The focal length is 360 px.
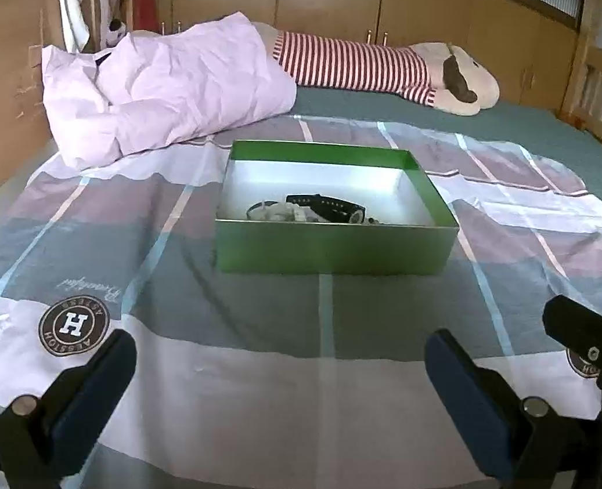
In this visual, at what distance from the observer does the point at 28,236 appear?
0.389 m

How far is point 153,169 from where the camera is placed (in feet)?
1.790

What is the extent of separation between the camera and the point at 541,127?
107.0 centimetres

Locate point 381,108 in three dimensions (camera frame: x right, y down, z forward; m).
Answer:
(0.229, -0.377, 0.927)

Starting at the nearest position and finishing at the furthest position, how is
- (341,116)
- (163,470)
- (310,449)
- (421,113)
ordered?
(163,470)
(310,449)
(341,116)
(421,113)

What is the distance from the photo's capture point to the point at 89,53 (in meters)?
0.604

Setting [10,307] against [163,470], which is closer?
[163,470]

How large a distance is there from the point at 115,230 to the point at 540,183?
2.721 feet

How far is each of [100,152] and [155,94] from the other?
160mm

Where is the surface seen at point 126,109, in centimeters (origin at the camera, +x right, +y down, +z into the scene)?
(-30.2, -23.4, 53.7)

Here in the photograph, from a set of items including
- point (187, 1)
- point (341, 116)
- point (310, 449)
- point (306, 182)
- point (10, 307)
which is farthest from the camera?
point (187, 1)

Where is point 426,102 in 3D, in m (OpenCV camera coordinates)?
(0.392, -0.430, 0.992)

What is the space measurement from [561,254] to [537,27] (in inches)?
51.33

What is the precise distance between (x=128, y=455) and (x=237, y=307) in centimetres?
18.4

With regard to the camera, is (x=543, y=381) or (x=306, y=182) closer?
(x=543, y=381)

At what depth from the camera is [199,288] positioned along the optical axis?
1.208 feet

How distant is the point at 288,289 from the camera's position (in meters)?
0.384

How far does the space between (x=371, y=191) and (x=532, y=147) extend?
67.3cm

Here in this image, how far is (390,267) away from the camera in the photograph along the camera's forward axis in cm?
40.5

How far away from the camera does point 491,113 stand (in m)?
1.062

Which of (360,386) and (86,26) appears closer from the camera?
(360,386)

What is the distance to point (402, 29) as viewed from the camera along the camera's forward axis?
3.708ft

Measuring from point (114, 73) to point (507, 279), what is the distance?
2.482 ft
